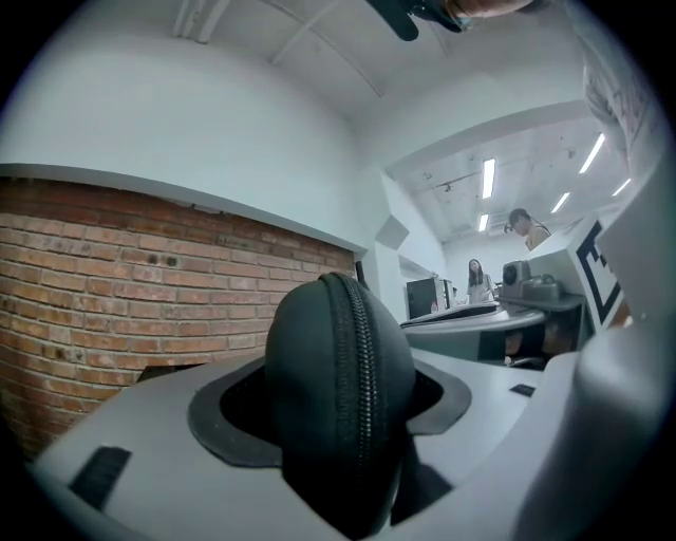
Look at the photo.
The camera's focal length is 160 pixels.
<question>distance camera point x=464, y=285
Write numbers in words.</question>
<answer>four hundred twenty-nine centimetres</answer>
